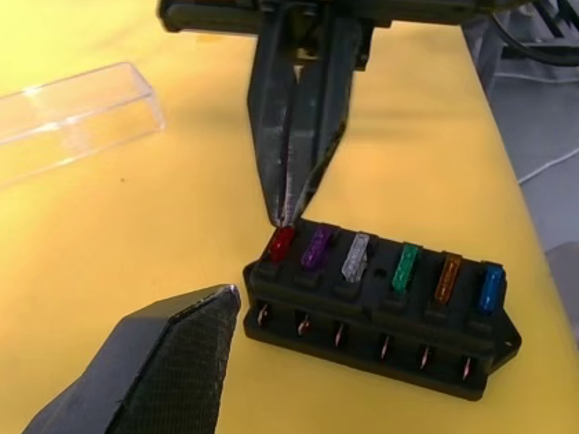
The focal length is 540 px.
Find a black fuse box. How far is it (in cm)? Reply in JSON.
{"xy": [417, 336], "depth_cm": 18.6}
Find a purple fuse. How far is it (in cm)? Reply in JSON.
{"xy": [315, 254], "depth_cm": 19.5}
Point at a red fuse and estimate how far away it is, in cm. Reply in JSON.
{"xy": [281, 240], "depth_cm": 19.8}
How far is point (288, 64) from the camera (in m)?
0.179
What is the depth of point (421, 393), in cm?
20.4
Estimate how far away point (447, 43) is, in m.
0.369
